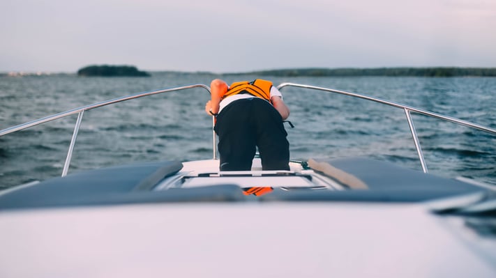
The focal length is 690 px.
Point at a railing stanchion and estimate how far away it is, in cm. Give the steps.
Pixel: (72, 143)
Edge pixels: (63, 176), (81, 110)
Size in pixels = √((81 - 63)² + (176 - 110)²) = 68 px
Actual size ≈ 39.4 cm
Depth = focal length × actual size / size in pixels = 690 × 39.4 / 68 = 399.8 cm
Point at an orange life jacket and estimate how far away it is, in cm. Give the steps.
Pixel: (251, 88)
Edge pixels: (229, 88), (270, 88)
Size in pixels = 270 - 229 = 41 px
Actual size ≈ 25.4 cm
Depth = focal length × actual size / size in pixels = 690 × 25.4 / 41 = 427.5 cm
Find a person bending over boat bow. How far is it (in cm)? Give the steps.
Pixel: (249, 124)
Edge pixels: (222, 80), (269, 169)
Size in pixels = √((269 - 222)² + (169 - 80)²) = 101 px
Actual size ≈ 59.2 cm
Depth = focal length × actual size / size in pixels = 690 × 59.2 / 101 = 404.4 cm
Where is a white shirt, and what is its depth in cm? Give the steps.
Pixel: (245, 96)
Edge pixels: (219, 104), (278, 90)
Size in pixels = √((278 - 219)² + (104 - 90)²) = 61 px
Actual size ≈ 36.7 cm
Depth = focal length × actual size / size in pixels = 690 × 36.7 / 61 = 415.1 cm
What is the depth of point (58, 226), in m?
2.487
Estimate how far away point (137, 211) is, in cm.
248.1
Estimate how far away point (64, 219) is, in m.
2.493
